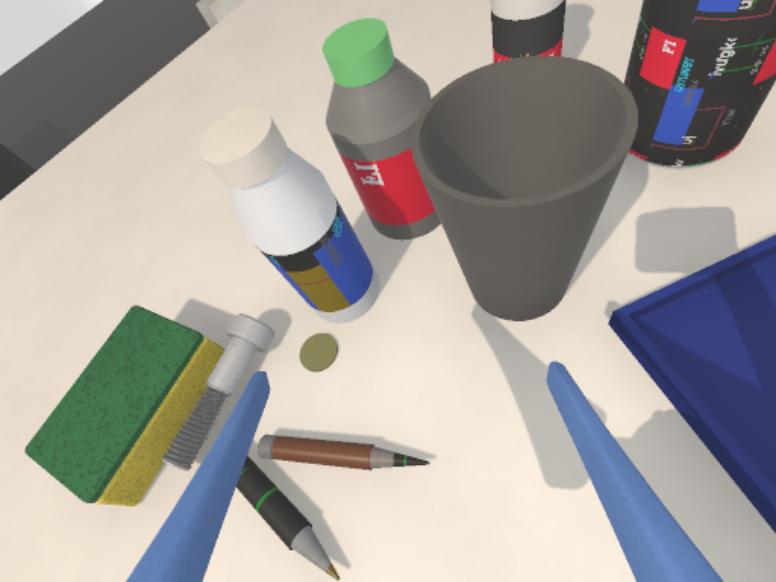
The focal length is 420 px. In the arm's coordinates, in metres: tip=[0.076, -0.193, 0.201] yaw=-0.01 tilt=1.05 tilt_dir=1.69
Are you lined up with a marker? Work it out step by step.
Marker: at (332, 453)
Where the gripper would land if lowered straight down: (461, 454)
Offset right in the picture ≈ -0.059 m
Offset up in the picture ≈ 0.001 m
Picture right, in the arm's axes = (cos(yaw), sin(yaw)) = (cos(-0.01), sin(-0.01)) = (1.000, -0.010)
Picture up, in the arm's axes = (-sin(yaw), cos(yaw)) = (0.010, 1.000)
Move = offset right × picture right + offset up × picture up = -0.059 × (1.000, -0.010) + 0.001 × (0.010, 1.000) = (-0.059, 0.002) m
Target = tip + move = (0.076, -0.193) + (-0.059, 0.002) = (0.017, -0.191) m
Length of the move = √((-0.059)² + 0.002²) = 0.059 m
Lined up (within 0.02 m)? 0.059 ≥ 0.02, so no
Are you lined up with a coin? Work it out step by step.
Coin: at (319, 352)
Where the gripper would land if lowered straight down: (461, 454)
Offset right in the picture ≈ -0.075 m
Offset up in the picture ≈ 0.058 m
Picture right, in the arm's axes = (cos(yaw), sin(yaw)) = (cos(-0.01), sin(-0.01)) = (1.000, -0.010)
Picture up, in the arm's axes = (-sin(yaw), cos(yaw)) = (0.010, 1.000)
Move = offset right × picture right + offset up × picture up = -0.075 × (1.000, -0.010) + 0.058 × (0.010, 1.000) = (-0.074, 0.059) m
Target = tip + move = (0.076, -0.193) + (-0.074, 0.059) = (0.002, -0.134) m
Length of the move = √((-0.074)² + 0.059²) = 0.095 m
Lined up (within 0.02 m)? 0.095 ≥ 0.02, so no
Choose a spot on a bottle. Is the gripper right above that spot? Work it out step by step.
Bottle: at (291, 214)
Where the gripper would land if lowered straight down: (461, 454)
Offset right in the picture ≈ -0.051 m
Offset up in the picture ≈ 0.081 m
Picture right, in the arm's axes = (cos(yaw), sin(yaw)) = (cos(-0.01), sin(-0.01)) = (1.000, -0.010)
Picture up, in the arm's axes = (-sin(yaw), cos(yaw)) = (0.010, 1.000)
Move = offset right × picture right + offset up × picture up = -0.051 × (1.000, -0.010) + 0.081 × (0.010, 1.000) = (-0.050, 0.082) m
Target = tip + move = (0.076, -0.193) + (-0.050, 0.082) = (0.026, -0.111) m
Length of the move = √((-0.050)² + 0.082²) = 0.096 m
Lined up (within 0.02 m)? 0.096 ≥ 0.02, so no
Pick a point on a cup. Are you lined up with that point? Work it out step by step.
Cup: at (522, 155)
Where the gripper would land if lowered straight down: (461, 454)
Offset right in the picture ≈ 0.047 m
Offset up in the picture ≈ 0.117 m
Picture right, in the arm's axes = (cos(yaw), sin(yaw)) = (cos(-0.01), sin(-0.01)) = (1.000, -0.010)
Picture up, in the arm's axes = (-sin(yaw), cos(yaw)) = (0.010, 1.000)
Move = offset right × picture right + offset up × picture up = 0.047 × (1.000, -0.010) + 0.117 × (0.010, 1.000) = (0.048, 0.117) m
Target = tip + move = (0.076, -0.193) + (0.048, 0.117) = (0.124, -0.076) m
Length of the move = √(0.048² + 0.117²) = 0.126 m
Lined up (within 0.02 m)? 0.126 ≥ 0.02, so no
